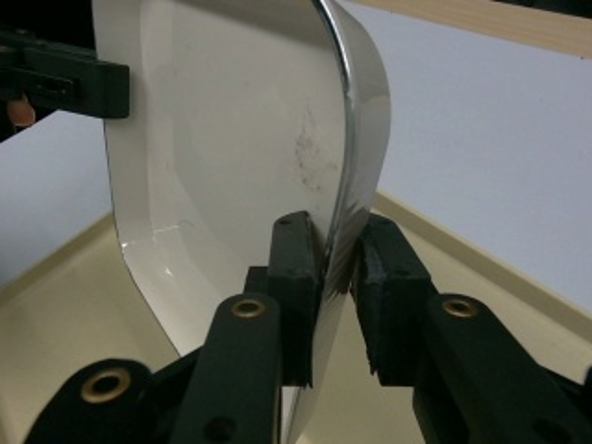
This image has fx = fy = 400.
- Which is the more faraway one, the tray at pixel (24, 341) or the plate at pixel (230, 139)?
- The tray.
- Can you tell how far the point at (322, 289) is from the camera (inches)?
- 3.3 inches.
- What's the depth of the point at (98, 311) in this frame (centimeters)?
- 26.4 centimeters.
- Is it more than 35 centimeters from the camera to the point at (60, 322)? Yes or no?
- No.
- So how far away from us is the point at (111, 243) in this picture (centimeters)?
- 30.2 centimeters.
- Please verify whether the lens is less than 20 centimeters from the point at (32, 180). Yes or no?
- No.
